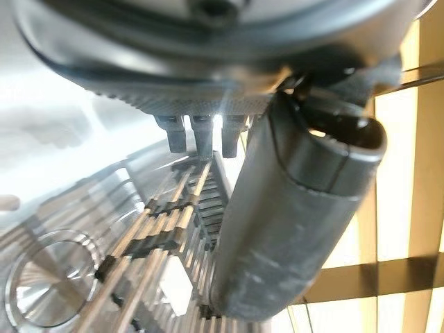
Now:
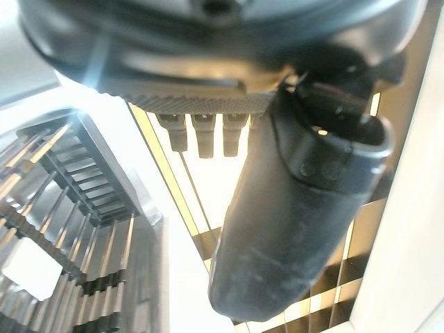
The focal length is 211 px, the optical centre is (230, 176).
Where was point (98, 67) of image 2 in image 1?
moved
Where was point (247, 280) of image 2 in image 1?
on the gripper
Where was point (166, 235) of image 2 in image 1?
hidden
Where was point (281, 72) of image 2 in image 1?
on the gripper
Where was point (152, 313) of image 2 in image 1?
out of view
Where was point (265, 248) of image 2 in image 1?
on the gripper
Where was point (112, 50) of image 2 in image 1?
on the gripper
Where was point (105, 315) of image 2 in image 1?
out of view
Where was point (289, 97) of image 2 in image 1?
on the gripper
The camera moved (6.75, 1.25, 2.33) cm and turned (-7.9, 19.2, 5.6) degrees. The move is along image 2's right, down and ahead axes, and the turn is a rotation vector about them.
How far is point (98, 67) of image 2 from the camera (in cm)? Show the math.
Same point in image 1: it moved, so can't triangulate
Depth ≈ 5.1 cm
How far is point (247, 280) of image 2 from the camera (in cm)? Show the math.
Same point in image 1: it moves with the camera, so can't triangulate
Depth ≈ 6.5 cm
